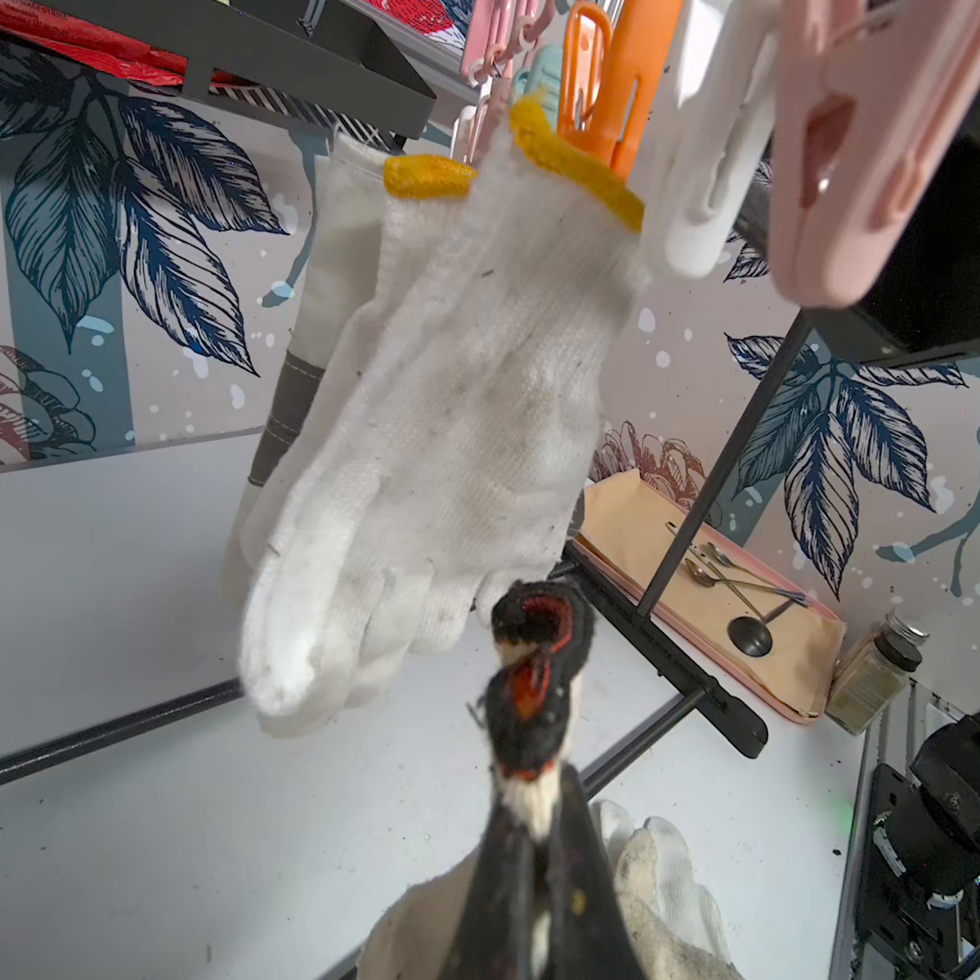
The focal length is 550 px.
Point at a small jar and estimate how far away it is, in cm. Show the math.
Position in the image: (879, 672)
Edge pixels: (831, 718), (916, 629)
Size in pixels = sqrt((916 - 831)^2 + (718 - 629)^2) = 123 px
Actual size: about 12.8 cm
Distance from the camera = focal length * actual size / size in pixels = 550 * 12.8 / 123 = 57.2 cm
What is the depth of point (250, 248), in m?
0.608
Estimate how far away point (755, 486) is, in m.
0.811
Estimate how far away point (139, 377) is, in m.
0.575
